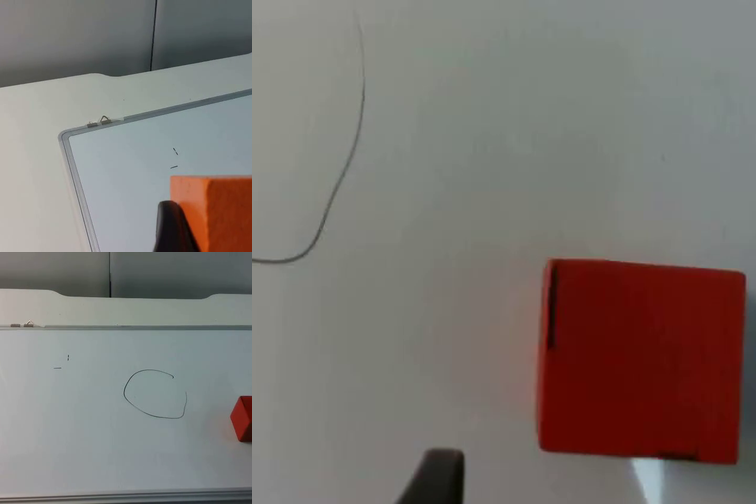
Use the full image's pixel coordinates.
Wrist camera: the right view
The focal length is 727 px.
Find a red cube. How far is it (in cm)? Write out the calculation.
Position in the image: (641, 361)
Edges: (540, 354), (742, 367)
Apparent span = sqrt((742 - 540)^2 + (367 - 354)^2) = 202 px
Real span ≈ 5.1 cm
Depth = focal length * real span / apparent span = 727 * 5.1 / 202 = 18.4 cm
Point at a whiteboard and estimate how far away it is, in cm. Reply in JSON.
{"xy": [467, 142], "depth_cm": 24.7}
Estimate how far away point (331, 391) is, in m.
0.246
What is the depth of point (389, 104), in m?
0.250
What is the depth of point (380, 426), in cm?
24.4
